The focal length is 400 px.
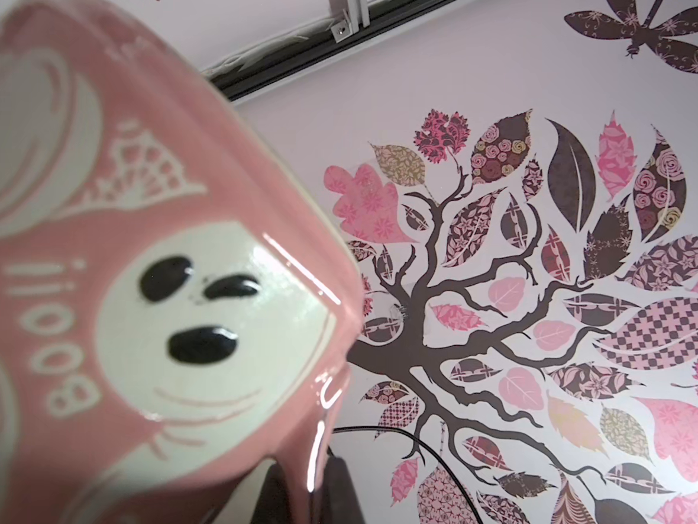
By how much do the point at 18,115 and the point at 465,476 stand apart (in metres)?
0.730

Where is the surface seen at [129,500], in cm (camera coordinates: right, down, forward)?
(-3.9, 4.0, 6.6)

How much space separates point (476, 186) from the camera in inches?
26.82

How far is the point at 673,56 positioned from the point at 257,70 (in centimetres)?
65.2

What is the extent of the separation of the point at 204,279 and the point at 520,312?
0.671 meters

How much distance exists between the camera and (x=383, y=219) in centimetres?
69.4

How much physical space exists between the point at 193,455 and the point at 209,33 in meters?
0.669

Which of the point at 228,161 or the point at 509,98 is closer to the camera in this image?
the point at 228,161

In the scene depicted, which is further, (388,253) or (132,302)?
(388,253)

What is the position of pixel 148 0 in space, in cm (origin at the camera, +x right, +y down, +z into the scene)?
(-26.6, -32.4, 49.5)

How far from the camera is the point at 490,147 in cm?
68.2

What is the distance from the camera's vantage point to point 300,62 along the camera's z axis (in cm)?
69.8

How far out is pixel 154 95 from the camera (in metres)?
0.054

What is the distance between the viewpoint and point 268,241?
64 millimetres

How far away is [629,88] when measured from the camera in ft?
2.182

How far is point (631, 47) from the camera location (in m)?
0.668

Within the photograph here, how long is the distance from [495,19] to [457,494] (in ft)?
2.385

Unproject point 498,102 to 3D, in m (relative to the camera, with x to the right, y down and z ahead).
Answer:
(0.239, -0.244, 0.685)

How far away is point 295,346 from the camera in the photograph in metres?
0.073

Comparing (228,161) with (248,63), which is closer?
(228,161)

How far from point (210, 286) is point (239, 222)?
0.035 feet
